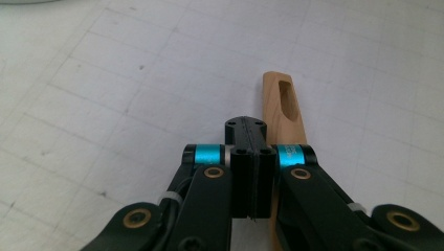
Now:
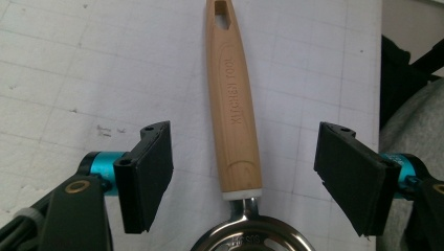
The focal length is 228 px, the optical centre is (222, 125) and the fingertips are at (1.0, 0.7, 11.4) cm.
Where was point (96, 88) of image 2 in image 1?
[134, 169]
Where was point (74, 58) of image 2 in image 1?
[118, 126]
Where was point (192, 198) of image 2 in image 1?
out of view
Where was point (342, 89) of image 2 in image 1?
out of view
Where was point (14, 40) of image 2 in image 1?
[61, 98]
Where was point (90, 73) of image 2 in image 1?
[131, 148]
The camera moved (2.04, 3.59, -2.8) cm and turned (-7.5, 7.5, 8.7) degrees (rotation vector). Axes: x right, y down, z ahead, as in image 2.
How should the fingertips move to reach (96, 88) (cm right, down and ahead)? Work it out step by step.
In image 1: (134, 169)
Lens distortion: small
With the camera's turn undone = (134, 169) rotated by (7.5, -7.5, -8.7) degrees = (106, 156)
Disparity in y = 156 - 88 = 68 px
Pixels from centre = 156 - 125 = 31 px
Depth = (focal length * move down - pixels from centre * move ahead) / disparity = (228 * 3.59 - 31 * (-2.8)) / 68 = (818.52 - (-86.8)) / 68 = 905.32 / 68 = 13.3 cm
Right of the camera = (x - centre x) * depth / focal length = (96 - 222) * 13.3 / 228 = -7.4 cm
Down from the camera = (y - centre y) * depth / focal length = (88 - 125) * 13.3 / 228 = -2.2 cm
From the fingertips = (right, down, depth) - fingertips = (-7.4, -2.2, 13.3) - (1.0, 0.7, 11.4) = (-8.4, -2.9, 1.9) cm
Between the fingers? no
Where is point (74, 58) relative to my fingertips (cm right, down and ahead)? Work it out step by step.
In image 1: (118, 126)
Lens distortion: small
With the camera's turn undone = (118, 126) rotated by (7.5, -7.5, -8.7) degrees = (78, 114)
Disparity in y = 114 - 58 = 56 px
Pixels from centre = 114 - 125 = -11 px
Depth = (focal length * move down - pixels from centre * move ahead) / disparity = (228 * 3.59 - (-11) * (-2.8)) / 56 = (818.52 - 30.8) / 56 = 787.72 / 56 = 14.1 cm
Right of the camera = (x - centre x) * depth / focal length = (74 - 222) * 14.1 / 228 = -9.2 cm
Down from the camera = (y - centre y) * depth / focal length = (58 - 125) * 14.1 / 228 = -4.1 cm
From the fingertips = (right, down, depth) - fingertips = (-9.2, -4.1, 14.1) - (1.0, 0.7, 11.4) = (-10.2, -4.8, 2.7) cm
Between the fingers? no
